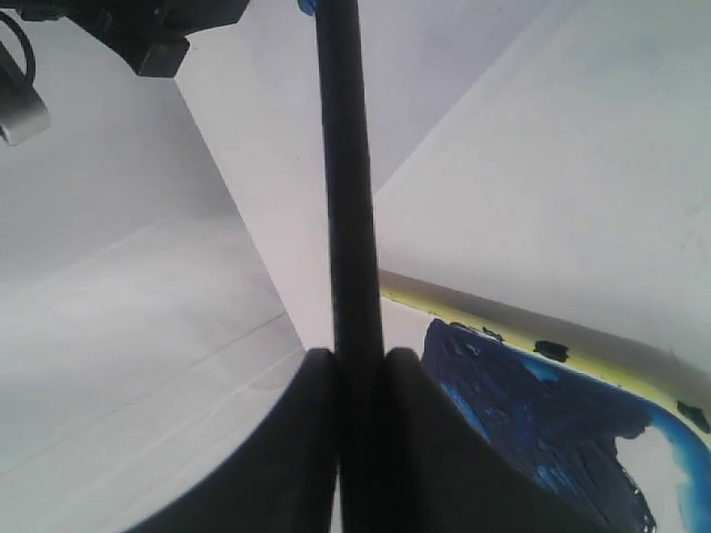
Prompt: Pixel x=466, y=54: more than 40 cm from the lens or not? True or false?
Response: False.

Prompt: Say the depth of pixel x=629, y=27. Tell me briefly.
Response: Looks like 14 cm.

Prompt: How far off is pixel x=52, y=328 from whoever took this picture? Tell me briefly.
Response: It's about 58 cm away.

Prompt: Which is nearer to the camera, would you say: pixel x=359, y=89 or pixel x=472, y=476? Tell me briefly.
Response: Pixel x=472, y=476 is the nearer one.

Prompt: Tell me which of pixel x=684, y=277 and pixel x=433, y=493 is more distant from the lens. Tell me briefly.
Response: Pixel x=684, y=277 is deeper.

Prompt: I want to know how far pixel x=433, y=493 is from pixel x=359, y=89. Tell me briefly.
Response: Roughly 8 cm.

